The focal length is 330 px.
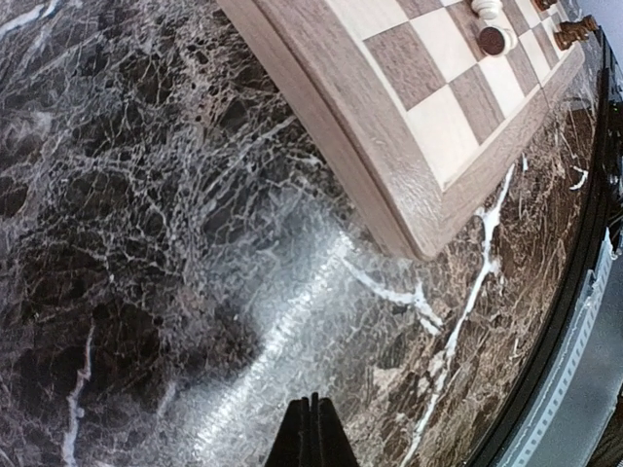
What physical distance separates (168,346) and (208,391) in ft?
0.077

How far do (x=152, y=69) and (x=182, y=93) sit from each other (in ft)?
0.049

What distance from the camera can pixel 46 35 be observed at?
3.22 inches

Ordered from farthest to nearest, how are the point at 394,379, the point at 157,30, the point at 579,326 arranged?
the point at 579,326 > the point at 394,379 > the point at 157,30

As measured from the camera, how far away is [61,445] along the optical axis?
0.089m

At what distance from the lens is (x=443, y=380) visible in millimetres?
160

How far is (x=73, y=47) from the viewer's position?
8.7cm

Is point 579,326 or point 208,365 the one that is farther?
point 579,326

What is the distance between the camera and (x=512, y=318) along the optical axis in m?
0.184

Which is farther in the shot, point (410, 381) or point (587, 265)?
point (587, 265)

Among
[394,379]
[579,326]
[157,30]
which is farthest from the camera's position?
[579,326]

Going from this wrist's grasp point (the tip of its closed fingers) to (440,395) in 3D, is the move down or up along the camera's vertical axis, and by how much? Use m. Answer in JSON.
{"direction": "down", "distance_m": 0.035}

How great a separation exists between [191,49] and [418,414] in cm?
20.1

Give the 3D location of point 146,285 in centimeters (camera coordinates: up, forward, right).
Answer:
(-1.7, 10.4, -5.3)

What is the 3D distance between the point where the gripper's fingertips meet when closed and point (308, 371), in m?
0.036

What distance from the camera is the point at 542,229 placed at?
0.195 m

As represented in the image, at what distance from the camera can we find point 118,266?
0.100 meters

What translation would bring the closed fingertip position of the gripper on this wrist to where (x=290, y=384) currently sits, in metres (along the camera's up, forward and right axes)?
(-0.006, 0.033, -0.007)

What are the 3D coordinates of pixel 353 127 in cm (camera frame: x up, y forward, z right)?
(3.4, 10.3, 1.6)

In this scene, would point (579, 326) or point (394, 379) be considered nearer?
point (394, 379)

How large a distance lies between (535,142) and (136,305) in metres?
0.253

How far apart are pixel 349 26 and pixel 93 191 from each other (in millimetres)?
104

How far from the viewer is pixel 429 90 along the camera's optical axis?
0.377 feet

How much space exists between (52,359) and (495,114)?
21.1 cm

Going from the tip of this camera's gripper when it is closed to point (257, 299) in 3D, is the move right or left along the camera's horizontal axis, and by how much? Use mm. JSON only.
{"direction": "left", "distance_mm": 19}

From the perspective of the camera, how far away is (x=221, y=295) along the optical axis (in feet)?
0.373

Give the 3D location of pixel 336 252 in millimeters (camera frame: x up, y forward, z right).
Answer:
(-7, 131, 13)
